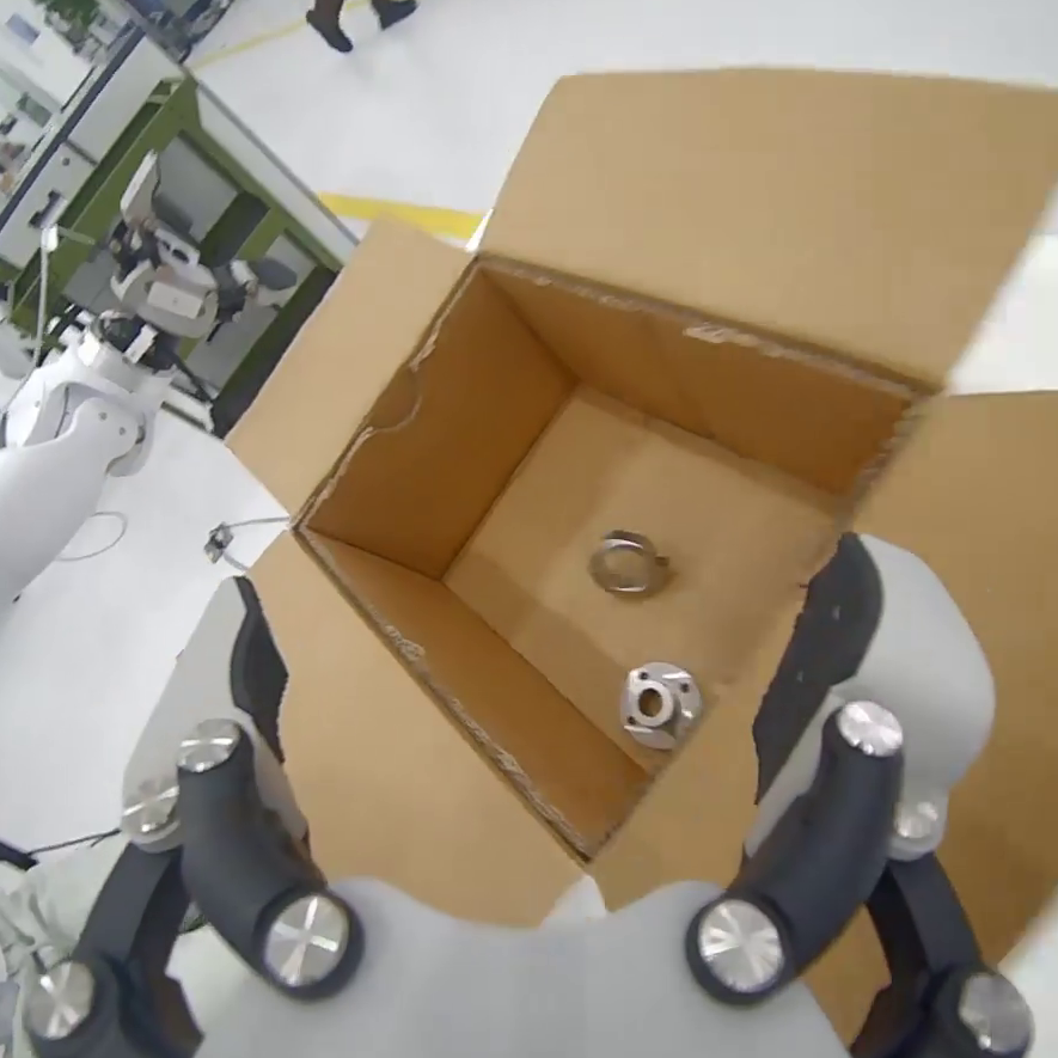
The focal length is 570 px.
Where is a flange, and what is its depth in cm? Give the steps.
Pixel: (658, 699)
Edges: (652, 750), (669, 664)
Apparent size = √((669 − 652)² + (750 − 664)²) = 88 px
Physical size ≈ 5.7 cm
Distance = focal length × physical size ÷ apparent size = 570 × 5.7 ÷ 88 = 36.9 cm
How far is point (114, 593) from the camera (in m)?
2.142
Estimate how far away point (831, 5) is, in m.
1.389
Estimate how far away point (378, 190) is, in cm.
219.3
